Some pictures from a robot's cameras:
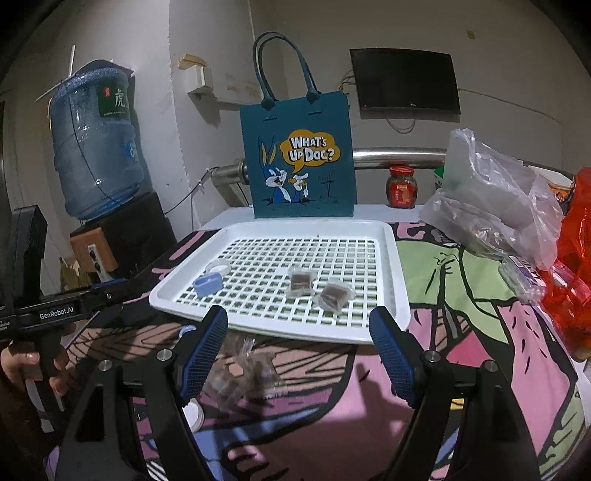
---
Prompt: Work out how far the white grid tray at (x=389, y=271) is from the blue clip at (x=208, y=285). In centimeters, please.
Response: 23.4 centimeters

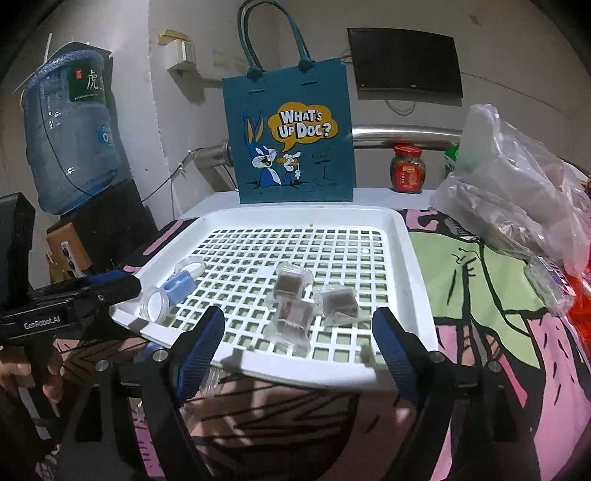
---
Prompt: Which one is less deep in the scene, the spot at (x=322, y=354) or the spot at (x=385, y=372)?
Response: The spot at (x=385, y=372)

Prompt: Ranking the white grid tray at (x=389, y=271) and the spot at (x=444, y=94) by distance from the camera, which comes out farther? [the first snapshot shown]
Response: The spot at (x=444, y=94)

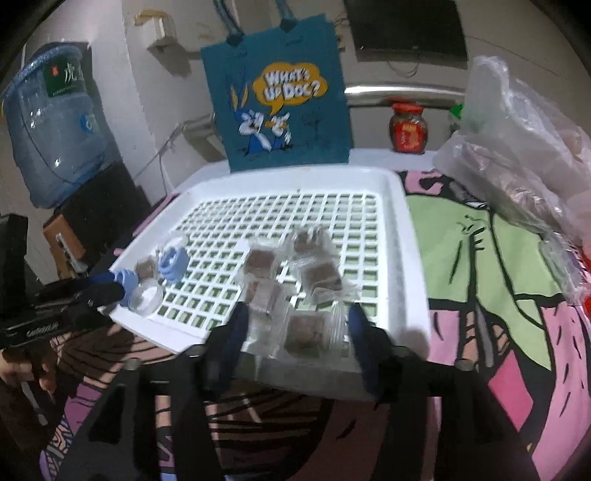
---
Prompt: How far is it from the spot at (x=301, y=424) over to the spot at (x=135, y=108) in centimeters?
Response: 64.1 centimeters

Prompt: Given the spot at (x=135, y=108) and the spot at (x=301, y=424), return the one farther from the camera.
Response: The spot at (x=135, y=108)

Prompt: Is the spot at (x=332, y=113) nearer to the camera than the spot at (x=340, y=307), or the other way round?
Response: The spot at (x=340, y=307)

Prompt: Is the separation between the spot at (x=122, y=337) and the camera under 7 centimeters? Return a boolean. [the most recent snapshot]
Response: False

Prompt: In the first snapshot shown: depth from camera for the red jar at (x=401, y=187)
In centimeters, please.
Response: 50.2 centimeters

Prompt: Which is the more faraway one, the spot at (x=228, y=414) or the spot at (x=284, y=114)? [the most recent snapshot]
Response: The spot at (x=284, y=114)

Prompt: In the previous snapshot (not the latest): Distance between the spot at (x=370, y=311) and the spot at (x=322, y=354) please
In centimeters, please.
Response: 5.9 centimeters

